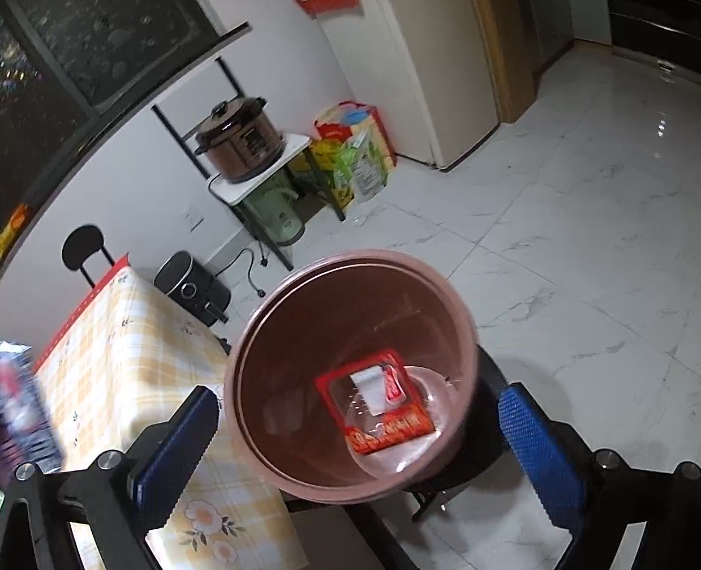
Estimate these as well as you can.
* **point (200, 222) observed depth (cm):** 150.9
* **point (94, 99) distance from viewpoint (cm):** 101.4
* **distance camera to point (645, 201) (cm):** 96.2
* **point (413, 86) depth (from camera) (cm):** 114.9
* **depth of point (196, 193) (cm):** 142.8
